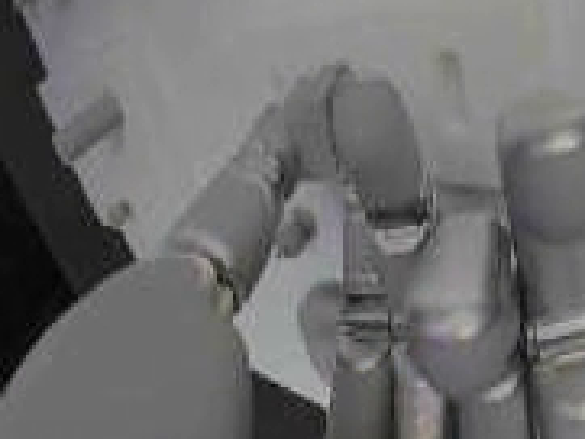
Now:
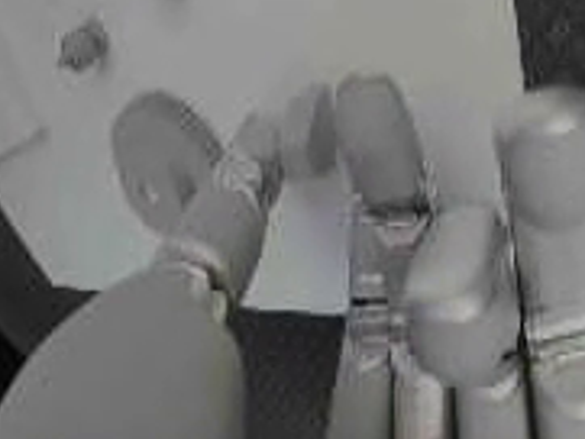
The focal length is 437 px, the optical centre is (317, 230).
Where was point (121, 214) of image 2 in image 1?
[279, 331]
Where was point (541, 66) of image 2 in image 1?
out of view
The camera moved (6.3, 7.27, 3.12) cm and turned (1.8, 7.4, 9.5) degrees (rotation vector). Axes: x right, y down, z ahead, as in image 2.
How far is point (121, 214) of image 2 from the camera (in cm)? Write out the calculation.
Match in image 1: (279, 331)
Lens distortion: too large to triangulate
Depth ≈ 23.4 cm
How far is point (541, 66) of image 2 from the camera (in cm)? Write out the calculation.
Match in image 1: out of view, so can't triangulate
Depth ≈ 11.4 cm
